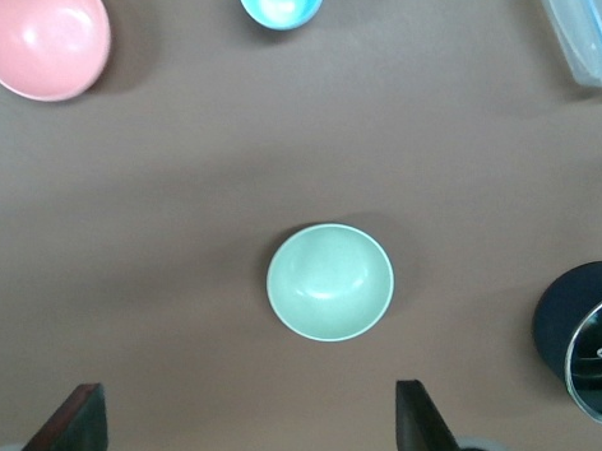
Q1. In this image, which is closer: the spot at column 54, row 171 or the spot at column 410, row 387? Answer in a sentence.
A1. Pretty sure it's the spot at column 410, row 387.

Q2. Which one's further back, the spot at column 325, row 365 or the spot at column 311, row 31? Answer in a sentence.
A2. The spot at column 325, row 365 lies farther out.

Q3. is the camera less than 23 cm away from the spot at column 7, row 167
A3. No.

Q4. Can you estimate how far the spot at column 311, row 31 is from the spot at column 325, row 365? [centimetres] Tell me briefly.
A4. Just about 39.3 cm.

Q5. distance between the spot at column 31, row 241 and the spot at column 518, row 427? [centimetres] Tell me briefly.
A5. About 64.7 cm apart.

Q6. How far back from the lens is the spot at column 518, row 427? [centimetres] Tell me briefly.
A6. Approximately 64.4 cm.

